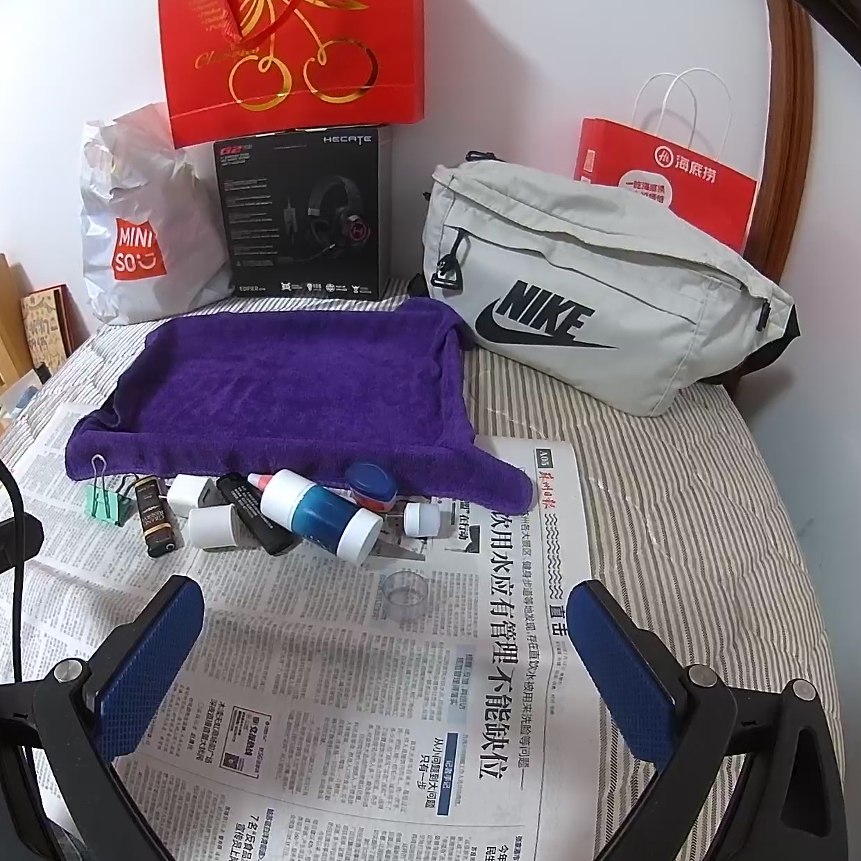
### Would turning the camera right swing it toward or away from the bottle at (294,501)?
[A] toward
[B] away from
B

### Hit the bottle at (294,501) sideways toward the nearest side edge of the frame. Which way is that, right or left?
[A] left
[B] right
A

